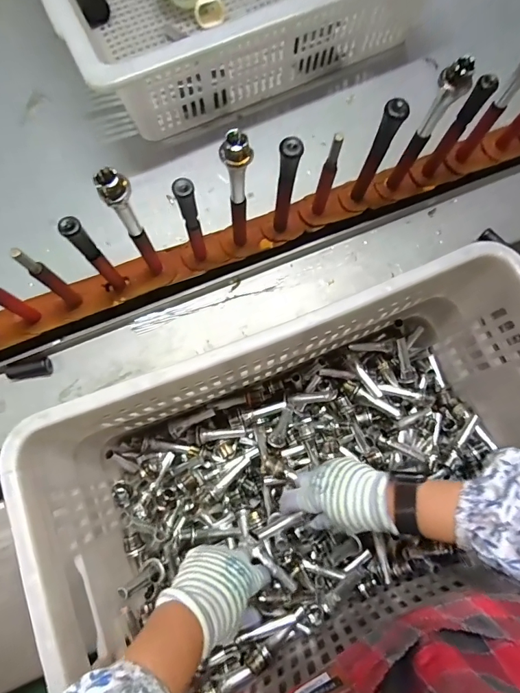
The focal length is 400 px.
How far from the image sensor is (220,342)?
49.4cm

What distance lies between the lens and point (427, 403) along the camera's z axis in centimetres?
57.7

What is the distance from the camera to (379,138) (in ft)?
1.373

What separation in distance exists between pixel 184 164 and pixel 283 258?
0.186 meters

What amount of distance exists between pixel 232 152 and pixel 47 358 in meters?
0.320

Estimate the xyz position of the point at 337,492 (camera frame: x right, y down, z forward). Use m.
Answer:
(0.085, 0.160, 0.442)

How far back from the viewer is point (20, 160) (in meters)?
0.733

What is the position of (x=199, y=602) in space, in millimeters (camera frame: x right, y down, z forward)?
(-56, 236, 373)

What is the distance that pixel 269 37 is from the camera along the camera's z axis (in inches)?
19.53

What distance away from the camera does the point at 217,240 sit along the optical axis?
19.81 inches

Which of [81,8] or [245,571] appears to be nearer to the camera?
[245,571]

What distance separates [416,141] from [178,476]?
0.508m

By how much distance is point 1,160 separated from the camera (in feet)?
2.357

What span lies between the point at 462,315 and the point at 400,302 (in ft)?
0.396

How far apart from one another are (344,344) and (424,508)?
24.0 cm

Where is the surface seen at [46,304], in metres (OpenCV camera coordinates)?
(-0.257, -0.050, 0.486)

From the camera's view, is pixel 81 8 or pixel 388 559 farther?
pixel 81 8

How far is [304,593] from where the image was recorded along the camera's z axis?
0.493 meters

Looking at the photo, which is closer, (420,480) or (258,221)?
(420,480)

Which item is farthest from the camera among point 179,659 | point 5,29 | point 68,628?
point 5,29

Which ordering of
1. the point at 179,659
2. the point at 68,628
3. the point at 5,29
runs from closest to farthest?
the point at 68,628 → the point at 179,659 → the point at 5,29

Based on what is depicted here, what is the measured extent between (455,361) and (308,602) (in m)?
0.373

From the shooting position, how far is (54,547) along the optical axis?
362mm
